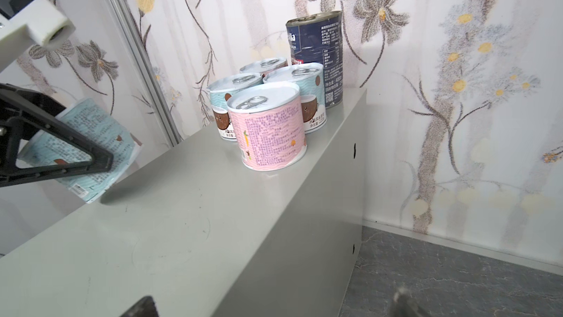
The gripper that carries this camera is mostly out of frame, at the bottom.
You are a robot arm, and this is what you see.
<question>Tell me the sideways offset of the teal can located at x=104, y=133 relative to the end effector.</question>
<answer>6.3 in left.</answer>
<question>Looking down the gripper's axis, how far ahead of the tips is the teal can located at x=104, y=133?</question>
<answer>6.2 in.</answer>
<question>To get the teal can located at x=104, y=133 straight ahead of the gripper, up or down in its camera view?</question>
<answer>Up.</answer>
